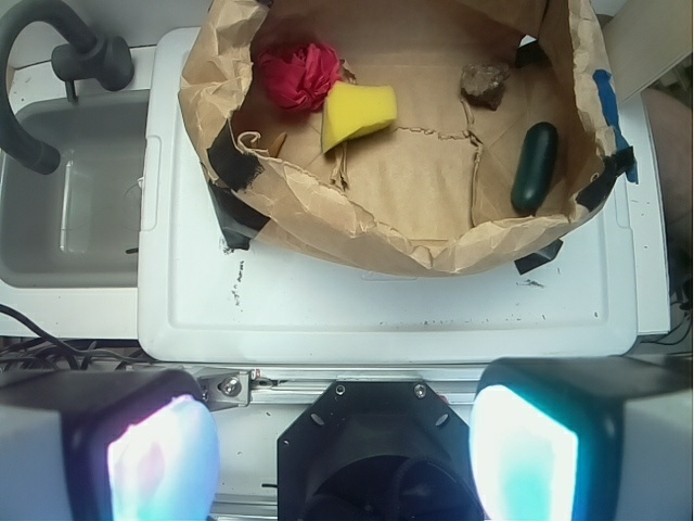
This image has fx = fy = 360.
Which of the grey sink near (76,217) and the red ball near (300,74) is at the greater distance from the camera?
the grey sink
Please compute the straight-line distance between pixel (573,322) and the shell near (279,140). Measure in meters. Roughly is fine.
roughly 0.28 m
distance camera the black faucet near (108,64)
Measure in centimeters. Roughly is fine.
roughly 29 cm
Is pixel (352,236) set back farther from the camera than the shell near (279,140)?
no
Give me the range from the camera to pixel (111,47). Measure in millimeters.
roughly 290 mm
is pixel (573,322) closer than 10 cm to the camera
no
